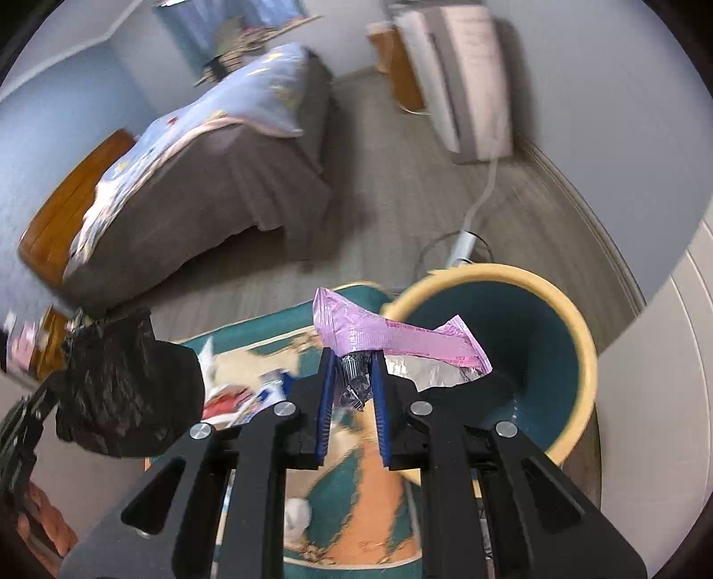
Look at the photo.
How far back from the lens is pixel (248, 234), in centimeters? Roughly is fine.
Approx. 108 centimeters
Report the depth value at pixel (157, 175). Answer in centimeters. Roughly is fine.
Approx. 66 centimeters
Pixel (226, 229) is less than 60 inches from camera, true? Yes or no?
Yes
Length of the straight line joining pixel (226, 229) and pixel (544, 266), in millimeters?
Approx. 924 millimeters
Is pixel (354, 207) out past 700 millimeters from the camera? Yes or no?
Yes
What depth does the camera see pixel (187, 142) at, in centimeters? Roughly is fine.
Approx. 59 centimeters
